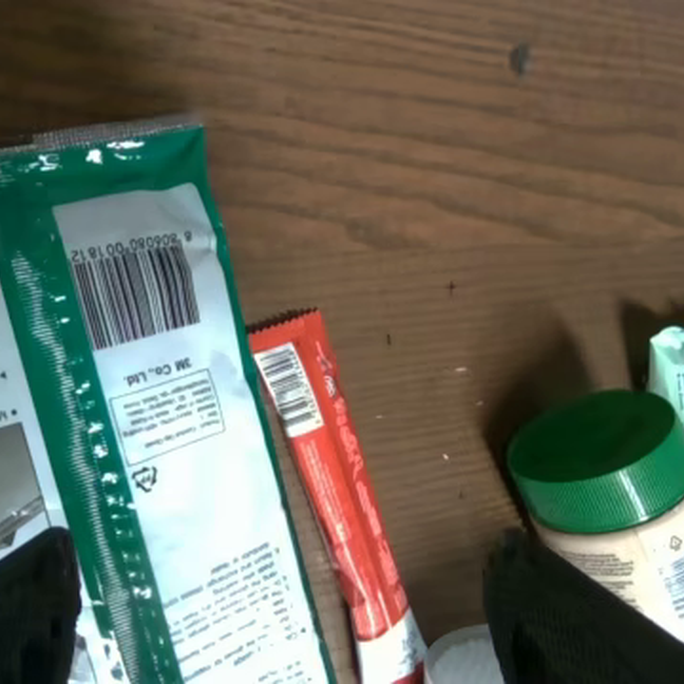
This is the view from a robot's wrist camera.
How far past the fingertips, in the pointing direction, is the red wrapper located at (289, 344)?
around 13cm

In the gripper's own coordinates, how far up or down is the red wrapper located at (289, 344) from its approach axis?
3cm down

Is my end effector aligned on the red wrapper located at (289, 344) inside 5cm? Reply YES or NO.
YES

